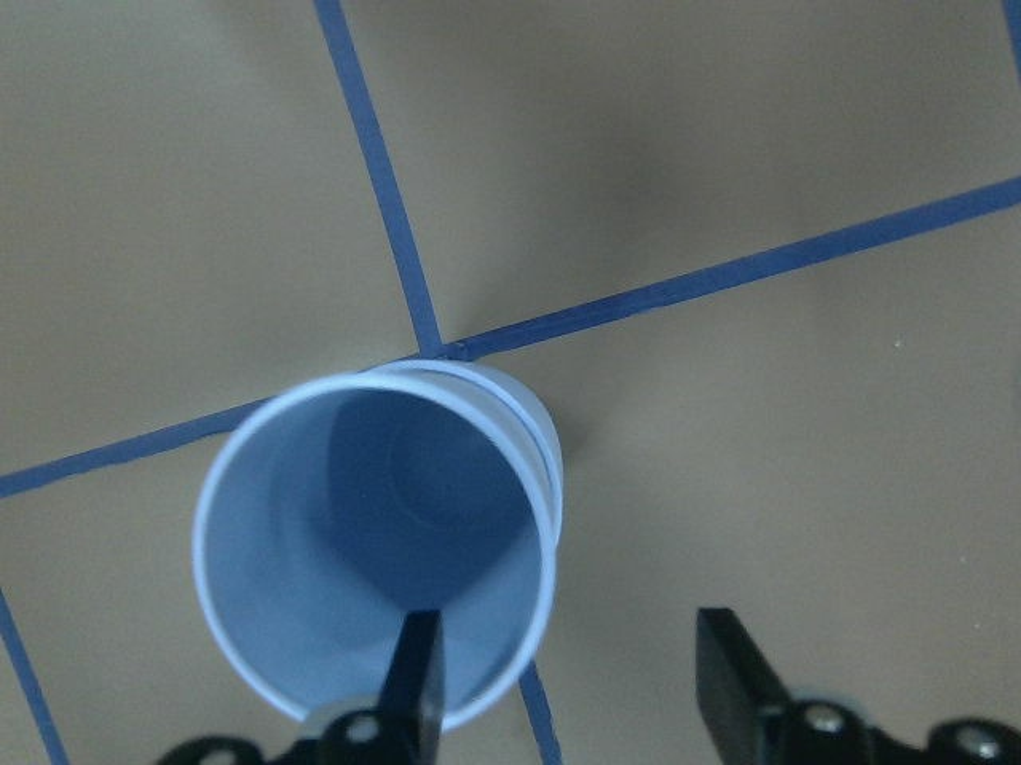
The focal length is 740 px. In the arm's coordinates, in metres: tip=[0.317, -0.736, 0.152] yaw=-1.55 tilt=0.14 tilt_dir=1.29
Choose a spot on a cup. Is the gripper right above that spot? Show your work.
Cup: at (385, 493)
Spot straight below the gripper: (593, 496)
Offset right in the picture ≈ -0.083 m
Offset up in the picture ≈ 0.006 m
Picture right, in the arm's axes = (cos(yaw), sin(yaw)) = (cos(-1.55), sin(-1.55)) = (0.021, -1.000)
Picture up, in the arm's axes = (-sin(yaw), cos(yaw)) = (1.000, 0.021)
Move = offset right × picture right + offset up × picture up = -0.083 × (0.021, -1.000) + 0.006 × (1.000, 0.021) = (0.004, 0.083) m
New position = tip + move = (0.317, -0.736) + (0.004, 0.083) = (0.321, -0.653) m
Distance to move = √(0.004² + 0.083²) = 0.083 m
Lined up (within 0.02 m)? 0.083 ≥ 0.02, so no
